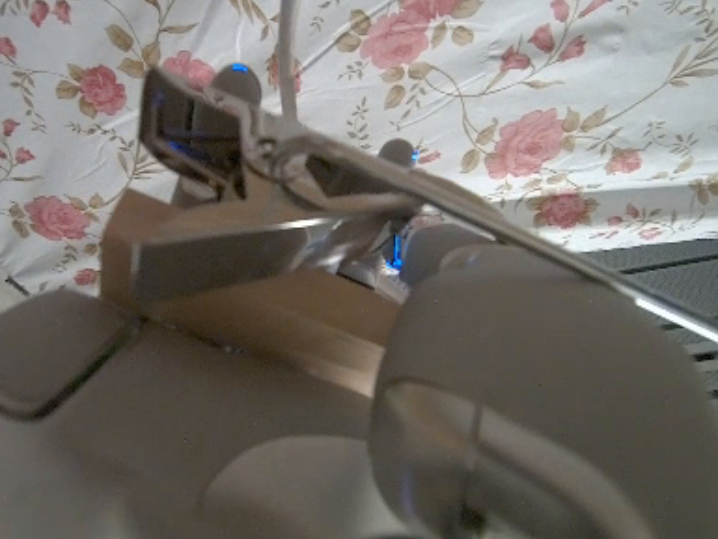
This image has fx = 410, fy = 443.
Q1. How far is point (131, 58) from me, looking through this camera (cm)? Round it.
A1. 34 cm

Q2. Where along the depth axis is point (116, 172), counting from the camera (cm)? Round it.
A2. 42 cm

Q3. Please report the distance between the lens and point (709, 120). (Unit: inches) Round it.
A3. 21 in

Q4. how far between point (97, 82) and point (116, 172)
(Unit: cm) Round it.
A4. 10 cm

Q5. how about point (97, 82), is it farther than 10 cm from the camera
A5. yes

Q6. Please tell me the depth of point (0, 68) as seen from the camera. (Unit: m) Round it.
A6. 0.31 m

